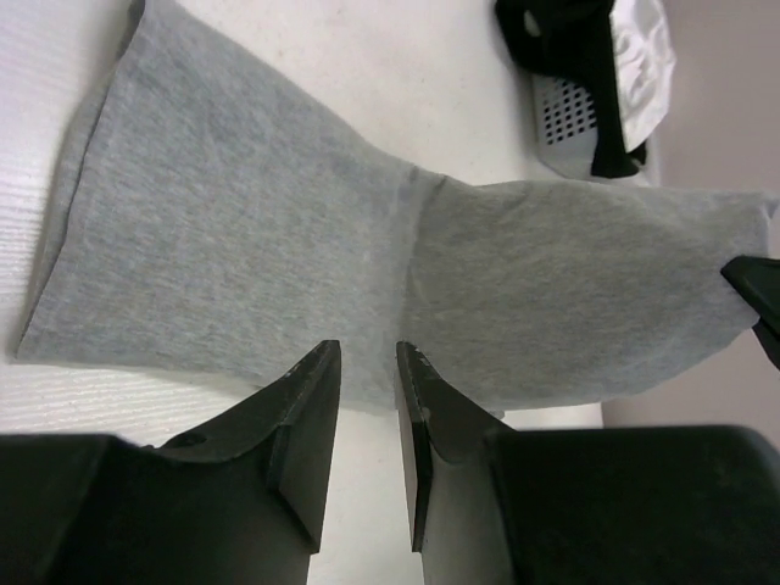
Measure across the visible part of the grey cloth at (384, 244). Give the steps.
Physical size ≈ 33.9 cm
Opposite edges: (58, 172), (748, 326)
Apparent size = √((748 − 58)² + (326 − 172)²) = 707 px
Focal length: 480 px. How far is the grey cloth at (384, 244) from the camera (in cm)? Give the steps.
Depth = focal length × physical size ÷ apparent size = 480 × 33.9 ÷ 707 = 23.0 cm
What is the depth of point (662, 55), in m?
0.664
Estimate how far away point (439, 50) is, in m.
0.442
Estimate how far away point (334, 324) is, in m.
0.300
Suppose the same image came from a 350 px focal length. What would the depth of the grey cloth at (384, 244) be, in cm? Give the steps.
Depth = focal length × physical size ÷ apparent size = 350 × 33.9 ÷ 707 = 16.8 cm
